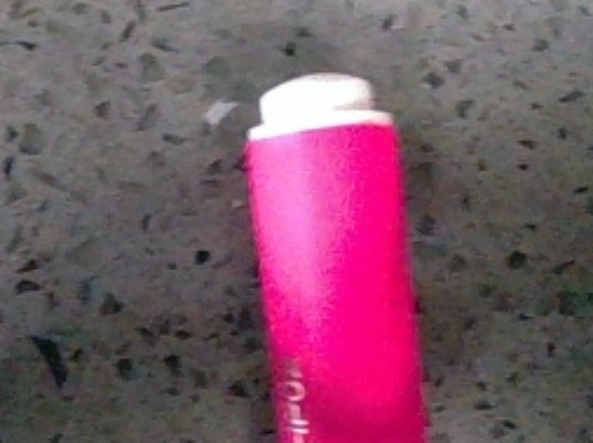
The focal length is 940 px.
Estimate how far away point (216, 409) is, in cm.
9.8
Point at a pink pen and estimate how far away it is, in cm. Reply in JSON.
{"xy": [322, 158], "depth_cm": 8.3}
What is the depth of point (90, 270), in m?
0.098
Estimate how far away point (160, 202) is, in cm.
9.8
